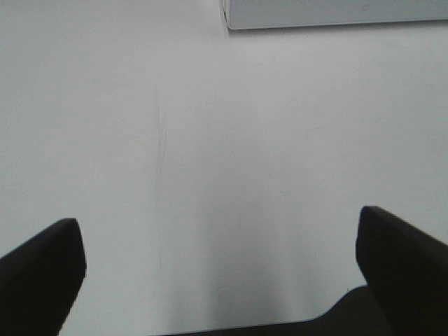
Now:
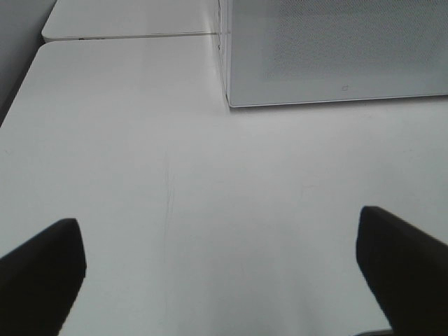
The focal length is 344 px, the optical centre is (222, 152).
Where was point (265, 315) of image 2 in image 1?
[265, 269]
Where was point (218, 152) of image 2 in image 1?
[215, 86]
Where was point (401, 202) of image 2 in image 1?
[416, 148]
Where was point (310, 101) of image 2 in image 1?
[323, 24]
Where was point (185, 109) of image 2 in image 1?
[176, 31]
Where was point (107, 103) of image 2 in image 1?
[83, 22]
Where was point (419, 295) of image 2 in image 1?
on the gripper
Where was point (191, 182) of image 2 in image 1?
[185, 123]
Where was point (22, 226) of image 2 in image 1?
out of view
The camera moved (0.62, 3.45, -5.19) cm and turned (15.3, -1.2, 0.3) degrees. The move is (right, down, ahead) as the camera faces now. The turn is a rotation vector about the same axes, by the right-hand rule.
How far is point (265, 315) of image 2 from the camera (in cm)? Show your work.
In image 1: (265, 269)
Lens distortion: small
Corrected for the turn = (265, 269) rotated by (-15.3, 1.2, -0.3) degrees = (280, 385)
Shift in y = 385 - 315 = 70 px
Pixels from centre = 385 - 152 = 233 px
Depth = (focal length × move down - pixels from centre × move ahead) / shift = (344 × 3.45 - 233 × (-5.19)) / 70 = (1186.8 - (-1209.27)) / 70 = 2396.07 / 70 = 34.2 cm
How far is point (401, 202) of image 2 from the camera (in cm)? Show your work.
In image 1: (416, 148)
Lens distortion: small
Corrected for the turn = (416, 148) rotated by (-15.3, 1.2, -0.3) degrees = (433, 241)
Shift in y = 241 - 202 = 39 px
Pixels from centre = 241 - 152 = 89 px
Depth = (focal length × move down - pixels from centre × move ahead) / shift = (344 × 3.45 - 89 × (-5.19)) / 39 = (1186.8 - (-461.91)) / 39 = 1648.71 / 39 = 42.3 cm
